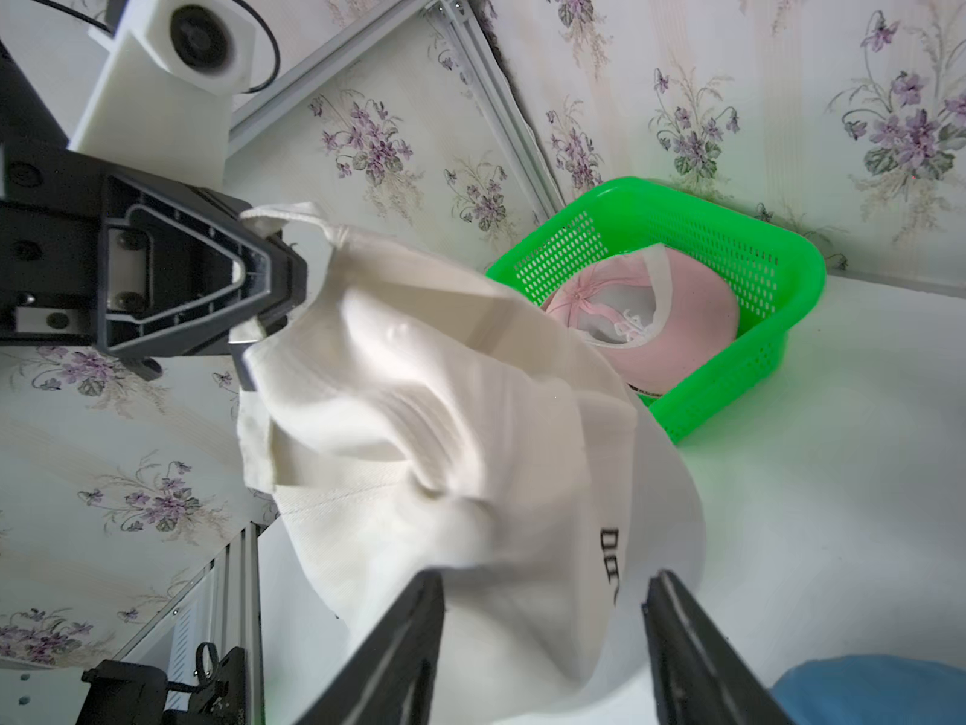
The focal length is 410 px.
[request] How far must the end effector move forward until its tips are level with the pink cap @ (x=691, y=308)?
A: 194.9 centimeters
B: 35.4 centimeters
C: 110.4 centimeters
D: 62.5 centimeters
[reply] B: 35.4 centimeters
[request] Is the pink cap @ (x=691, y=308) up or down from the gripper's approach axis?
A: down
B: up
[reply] A: down
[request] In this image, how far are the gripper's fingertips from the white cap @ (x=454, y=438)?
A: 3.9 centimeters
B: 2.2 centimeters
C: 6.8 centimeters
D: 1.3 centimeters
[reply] A: 3.9 centimeters
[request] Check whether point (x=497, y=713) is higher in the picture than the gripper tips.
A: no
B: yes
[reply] A: no
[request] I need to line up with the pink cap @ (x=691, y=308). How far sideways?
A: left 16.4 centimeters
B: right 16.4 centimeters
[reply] B: right 16.4 centimeters
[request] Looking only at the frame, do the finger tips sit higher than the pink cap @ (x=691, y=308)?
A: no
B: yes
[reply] A: no
